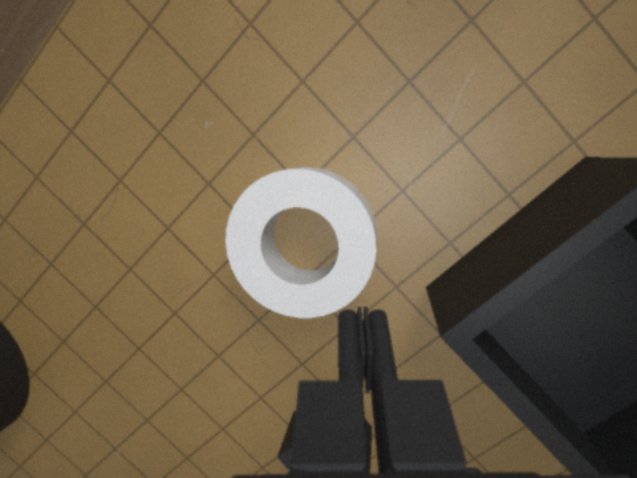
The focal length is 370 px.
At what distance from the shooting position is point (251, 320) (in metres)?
0.18

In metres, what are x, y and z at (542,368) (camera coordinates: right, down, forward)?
(0.099, 0.057, 0.156)

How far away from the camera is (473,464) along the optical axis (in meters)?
0.18

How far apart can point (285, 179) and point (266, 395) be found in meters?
0.11

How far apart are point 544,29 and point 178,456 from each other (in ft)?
0.87

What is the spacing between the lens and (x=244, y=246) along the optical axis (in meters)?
0.15

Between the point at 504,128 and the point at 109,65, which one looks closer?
the point at 504,128

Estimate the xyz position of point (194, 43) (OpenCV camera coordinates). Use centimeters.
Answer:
(-5.1, -8.1, 15.5)

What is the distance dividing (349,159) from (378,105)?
0.03 meters

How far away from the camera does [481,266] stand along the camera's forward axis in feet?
0.44

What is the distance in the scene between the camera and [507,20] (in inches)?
5.20

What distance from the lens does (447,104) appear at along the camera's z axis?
14.2 cm

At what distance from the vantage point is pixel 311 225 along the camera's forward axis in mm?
164

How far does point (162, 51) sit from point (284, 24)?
0.05m

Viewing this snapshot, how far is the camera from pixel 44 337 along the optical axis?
20.5cm

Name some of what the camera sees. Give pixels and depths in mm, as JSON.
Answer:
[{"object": "tray", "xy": [619, 323], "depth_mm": 146}]
